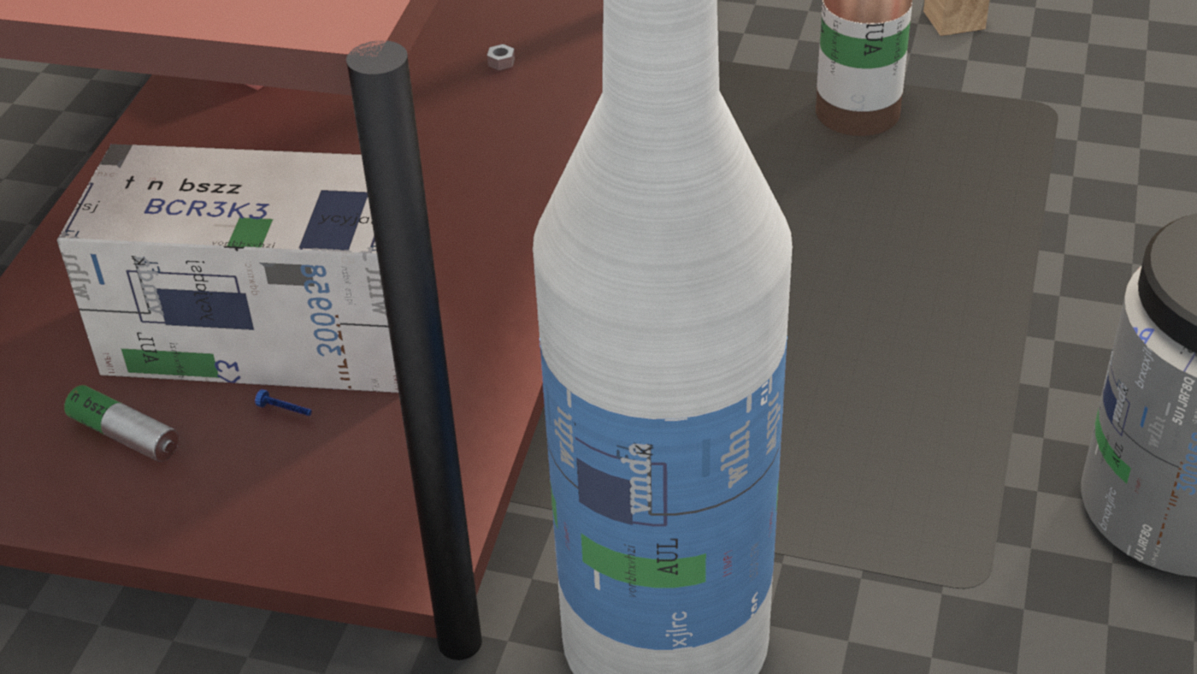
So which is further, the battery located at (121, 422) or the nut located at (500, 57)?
The nut
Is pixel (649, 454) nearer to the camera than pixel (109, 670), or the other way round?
Pixel (649, 454)
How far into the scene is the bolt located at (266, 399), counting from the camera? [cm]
69.1 centimetres
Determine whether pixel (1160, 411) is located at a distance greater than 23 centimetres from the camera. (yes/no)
Yes
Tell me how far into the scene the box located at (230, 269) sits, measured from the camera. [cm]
66.2 centimetres
